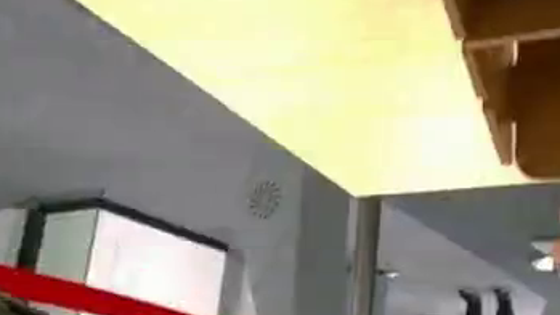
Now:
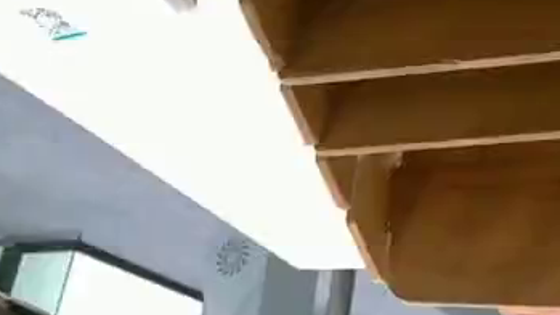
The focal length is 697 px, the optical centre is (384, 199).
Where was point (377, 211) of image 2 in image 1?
[503, 102]
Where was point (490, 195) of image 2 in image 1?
out of view
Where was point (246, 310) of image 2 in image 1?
[279, 258]
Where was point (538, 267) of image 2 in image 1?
out of view
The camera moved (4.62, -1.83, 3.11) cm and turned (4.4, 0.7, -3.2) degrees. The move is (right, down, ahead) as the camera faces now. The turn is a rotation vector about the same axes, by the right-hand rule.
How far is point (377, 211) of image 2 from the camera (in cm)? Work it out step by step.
Same point in image 1: (503, 102)
Lens distortion: small
Without the rotation = (503, 102) rotated by (-4.4, -0.7, 3.2) degrees = (497, 163)
Shift in x = 497 − 377 = 120 px
Pixels from centre = 497 − 384 = 113 px
Depth = (focal length × move right − pixels from centre × move ahead) / shift = (697 × 4.62 − 113 × 3.11) / 120 = (3220.14 − 351.43) / 120 = 2868.71 / 120 = 23.9 cm
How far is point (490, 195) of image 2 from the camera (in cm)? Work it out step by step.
Same point in image 1: out of view, so can't triangulate
Estimated depth ≈ 23.3 cm
